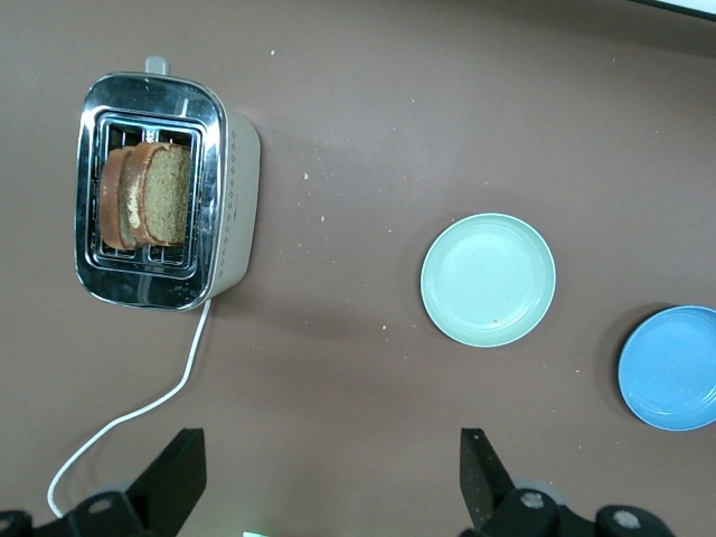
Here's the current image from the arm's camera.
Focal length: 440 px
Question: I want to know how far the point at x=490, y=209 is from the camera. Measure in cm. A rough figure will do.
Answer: 64

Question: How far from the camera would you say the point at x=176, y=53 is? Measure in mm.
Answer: 604

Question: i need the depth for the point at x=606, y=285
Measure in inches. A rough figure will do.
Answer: 26

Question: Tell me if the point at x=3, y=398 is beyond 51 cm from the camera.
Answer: Yes

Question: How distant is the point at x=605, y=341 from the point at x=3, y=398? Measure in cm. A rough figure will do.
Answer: 94

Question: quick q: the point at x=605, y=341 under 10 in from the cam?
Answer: No

